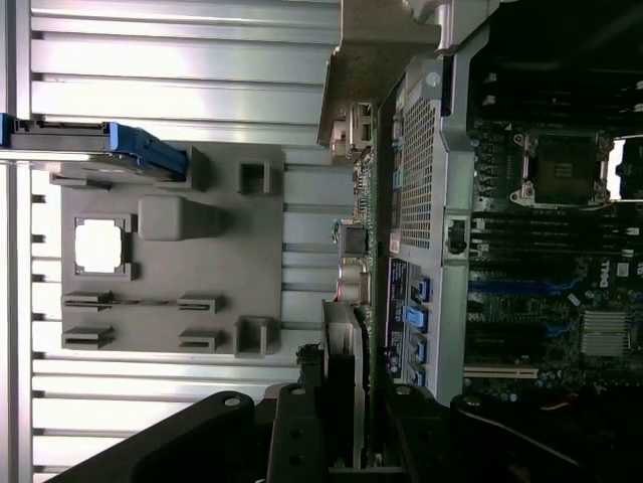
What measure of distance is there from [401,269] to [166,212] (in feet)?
0.745

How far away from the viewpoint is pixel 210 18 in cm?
38.6

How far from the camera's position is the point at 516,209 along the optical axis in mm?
381

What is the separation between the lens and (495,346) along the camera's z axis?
1.275 ft

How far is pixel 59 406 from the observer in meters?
0.407

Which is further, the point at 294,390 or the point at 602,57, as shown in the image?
the point at 602,57

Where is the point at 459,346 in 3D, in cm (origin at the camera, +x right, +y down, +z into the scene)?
(8.3, 6.0, 23.5)

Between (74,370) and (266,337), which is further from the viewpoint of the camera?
(74,370)

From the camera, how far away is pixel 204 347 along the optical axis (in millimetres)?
374

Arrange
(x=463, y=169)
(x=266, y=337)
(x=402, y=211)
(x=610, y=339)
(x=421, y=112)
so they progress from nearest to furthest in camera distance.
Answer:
(x=463, y=169) → (x=421, y=112) → (x=402, y=211) → (x=266, y=337) → (x=610, y=339)

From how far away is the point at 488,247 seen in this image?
1.236 ft

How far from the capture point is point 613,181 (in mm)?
371

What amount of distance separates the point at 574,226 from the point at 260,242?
1.008ft

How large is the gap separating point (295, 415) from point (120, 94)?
1.318 ft

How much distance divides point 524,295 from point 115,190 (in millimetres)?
416

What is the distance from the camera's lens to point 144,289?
39.3 centimetres

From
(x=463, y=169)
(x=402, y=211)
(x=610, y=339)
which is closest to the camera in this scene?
(x=463, y=169)

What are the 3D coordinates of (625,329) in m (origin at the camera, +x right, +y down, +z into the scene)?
(0.301, 0.082, 0.386)

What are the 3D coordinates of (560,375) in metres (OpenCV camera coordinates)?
(0.240, 0.130, 0.393)

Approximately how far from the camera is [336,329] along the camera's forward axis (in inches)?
5.26

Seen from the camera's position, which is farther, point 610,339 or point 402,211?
point 610,339

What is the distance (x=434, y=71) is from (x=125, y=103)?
0.306 meters

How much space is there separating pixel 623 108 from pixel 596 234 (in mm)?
123
